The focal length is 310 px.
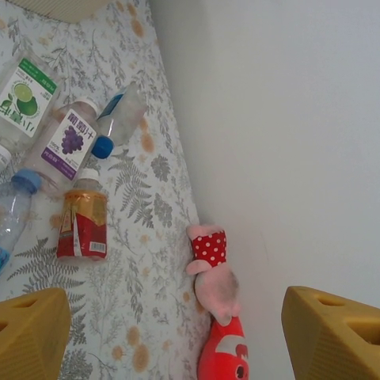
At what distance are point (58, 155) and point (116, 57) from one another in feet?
0.960

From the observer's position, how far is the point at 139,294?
0.529 meters

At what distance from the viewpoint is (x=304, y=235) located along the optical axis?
2.206ft

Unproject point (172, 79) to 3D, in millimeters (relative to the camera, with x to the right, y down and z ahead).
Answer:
(-43, -277, 780)

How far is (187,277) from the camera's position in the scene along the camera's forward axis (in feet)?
2.144

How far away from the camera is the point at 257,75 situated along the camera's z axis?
0.678 meters

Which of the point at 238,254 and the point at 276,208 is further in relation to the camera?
the point at 238,254

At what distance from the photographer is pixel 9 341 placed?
0.201ft

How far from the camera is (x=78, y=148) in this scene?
42.4 cm

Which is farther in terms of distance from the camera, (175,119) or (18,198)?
(175,119)

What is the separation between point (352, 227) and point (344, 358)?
63.1 centimetres

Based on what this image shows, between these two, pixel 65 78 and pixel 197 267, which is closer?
pixel 65 78

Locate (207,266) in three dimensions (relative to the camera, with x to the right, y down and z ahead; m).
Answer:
(0.036, 0.157, 0.644)

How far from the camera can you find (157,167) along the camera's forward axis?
2.090ft

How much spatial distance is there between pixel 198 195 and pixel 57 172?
0.440 metres

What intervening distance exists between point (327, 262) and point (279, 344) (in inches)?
9.37

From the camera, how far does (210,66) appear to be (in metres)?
0.727

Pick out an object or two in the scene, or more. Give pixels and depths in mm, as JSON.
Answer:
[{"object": "loose plastic bottles", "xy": [82, 226], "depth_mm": 392}]
